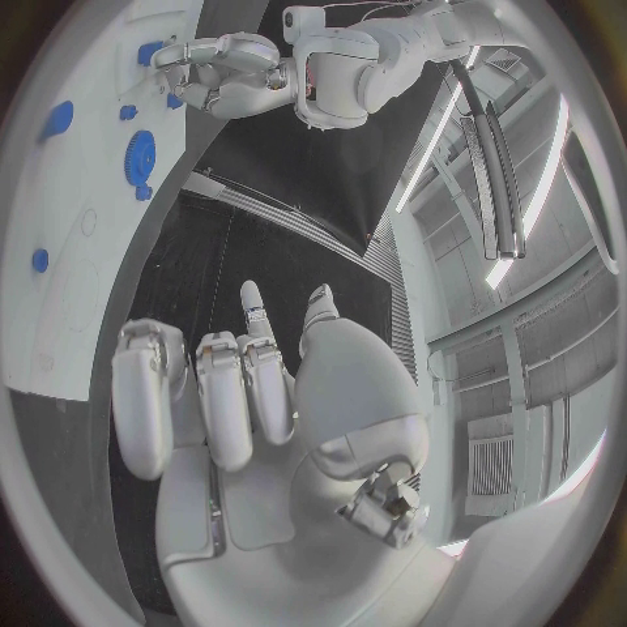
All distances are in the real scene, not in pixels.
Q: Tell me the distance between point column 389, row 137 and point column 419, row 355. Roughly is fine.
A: 1.5 m
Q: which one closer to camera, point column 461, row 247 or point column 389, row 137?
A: point column 389, row 137
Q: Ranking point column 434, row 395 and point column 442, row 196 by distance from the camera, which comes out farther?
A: point column 442, row 196
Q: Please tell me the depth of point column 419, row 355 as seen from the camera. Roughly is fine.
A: 1.4 m
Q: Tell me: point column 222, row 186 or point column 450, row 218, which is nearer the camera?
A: point column 222, row 186
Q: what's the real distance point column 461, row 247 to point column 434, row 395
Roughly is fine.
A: 1.6 m
